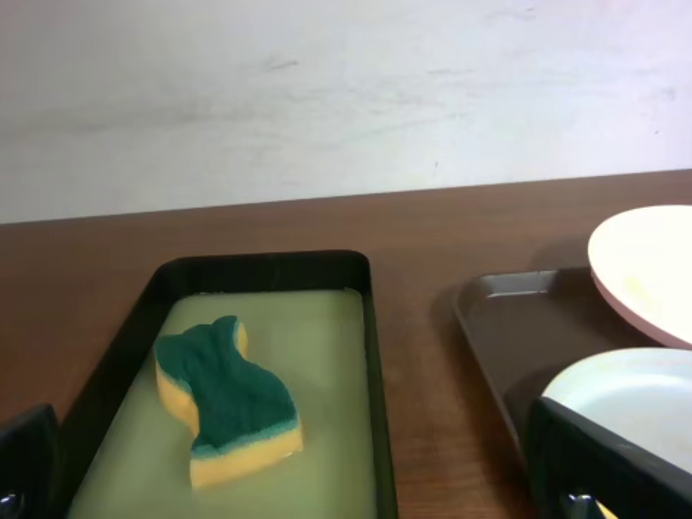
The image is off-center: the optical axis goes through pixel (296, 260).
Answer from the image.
- Estimate the sponge's position minus the fingertip point, component-wise along the camera axes x right, y down, z forward, in millimetres.
= (-42, 48, 189)
